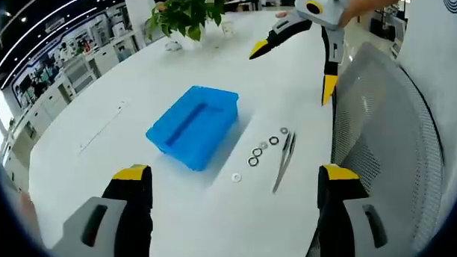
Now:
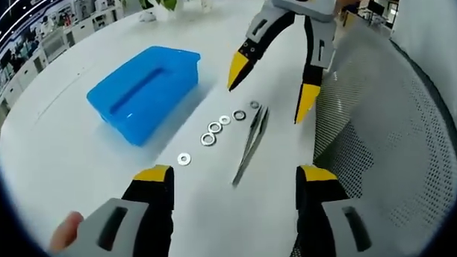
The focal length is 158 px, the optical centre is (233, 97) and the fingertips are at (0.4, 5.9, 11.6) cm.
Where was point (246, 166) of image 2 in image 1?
[280, 180]
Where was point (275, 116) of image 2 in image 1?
[301, 138]
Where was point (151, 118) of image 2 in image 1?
[208, 149]
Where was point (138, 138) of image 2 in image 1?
[198, 164]
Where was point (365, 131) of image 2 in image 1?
[374, 142]
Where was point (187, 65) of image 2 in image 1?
[228, 102]
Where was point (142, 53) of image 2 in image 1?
[186, 93]
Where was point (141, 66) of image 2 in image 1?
[187, 104]
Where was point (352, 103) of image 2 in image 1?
[363, 118]
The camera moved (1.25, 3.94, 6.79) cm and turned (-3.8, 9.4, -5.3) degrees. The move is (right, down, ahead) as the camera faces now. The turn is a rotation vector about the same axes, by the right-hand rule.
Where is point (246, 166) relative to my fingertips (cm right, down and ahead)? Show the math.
Same point in image 1: (280, 180)
Lens distortion: too large to triangulate
Estimated depth ≈ 16.4 cm
Right of the camera ≈ 1.5 cm
Down from the camera ≈ 7.7 cm
Offset = (right, down, depth) - fingertips = (1.5, 7.7, 16.4) - (0.4, 5.9, 11.6) = (1.1, 1.8, 4.8) cm
Between the fingers? no
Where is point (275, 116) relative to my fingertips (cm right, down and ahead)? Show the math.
Same point in image 1: (301, 138)
Lens distortion: too large to triangulate
Estimated depth ≈ 22.1 cm
Right of the camera ≈ 6.2 cm
Down from the camera ≈ 2.8 cm
Offset = (right, down, depth) - fingertips = (6.2, 2.8, 22.1) - (0.4, 5.9, 11.6) = (5.8, -3.1, 10.5) cm
Between the fingers? no
